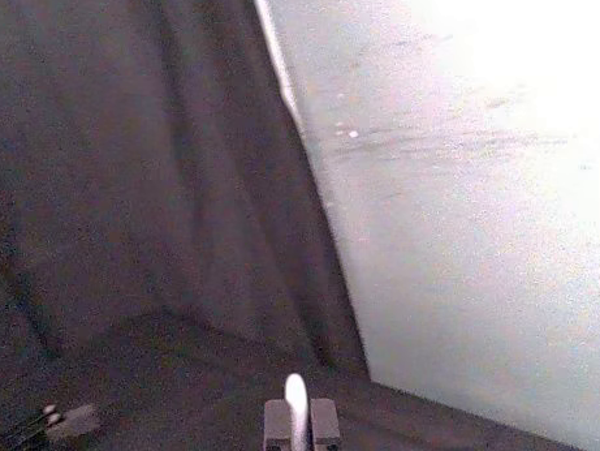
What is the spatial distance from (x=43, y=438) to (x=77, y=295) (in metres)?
0.46

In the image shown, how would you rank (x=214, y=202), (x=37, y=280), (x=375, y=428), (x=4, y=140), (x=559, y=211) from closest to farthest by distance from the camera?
(x=375, y=428) < (x=559, y=211) < (x=4, y=140) < (x=37, y=280) < (x=214, y=202)

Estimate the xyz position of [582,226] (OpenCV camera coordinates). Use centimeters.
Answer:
(32.4, 0.1, 61.0)

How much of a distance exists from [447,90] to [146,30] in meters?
0.43

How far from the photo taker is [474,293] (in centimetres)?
75.0

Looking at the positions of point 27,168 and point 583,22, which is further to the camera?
point 27,168

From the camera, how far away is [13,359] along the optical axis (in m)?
0.71

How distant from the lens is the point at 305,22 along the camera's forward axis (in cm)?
74.8

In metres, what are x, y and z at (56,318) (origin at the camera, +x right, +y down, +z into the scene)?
(-0.368, 0.141, 0.750)

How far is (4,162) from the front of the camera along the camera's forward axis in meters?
0.68

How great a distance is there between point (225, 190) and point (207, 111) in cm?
13.0

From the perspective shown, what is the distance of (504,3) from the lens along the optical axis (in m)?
0.56

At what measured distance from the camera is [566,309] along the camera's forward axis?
2.190 ft

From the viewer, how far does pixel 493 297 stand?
731 millimetres

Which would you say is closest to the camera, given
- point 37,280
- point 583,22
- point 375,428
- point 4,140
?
point 375,428

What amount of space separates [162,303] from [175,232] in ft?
0.40

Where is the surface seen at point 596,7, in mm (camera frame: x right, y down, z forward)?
(288, -212, 514)

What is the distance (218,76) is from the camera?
777mm

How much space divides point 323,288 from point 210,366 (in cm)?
32.1

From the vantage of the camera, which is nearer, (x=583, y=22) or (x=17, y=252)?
(x=583, y=22)

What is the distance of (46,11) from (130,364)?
1.611 feet

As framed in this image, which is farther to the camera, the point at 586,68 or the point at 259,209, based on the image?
the point at 259,209

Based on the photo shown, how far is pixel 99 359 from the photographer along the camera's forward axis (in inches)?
27.84
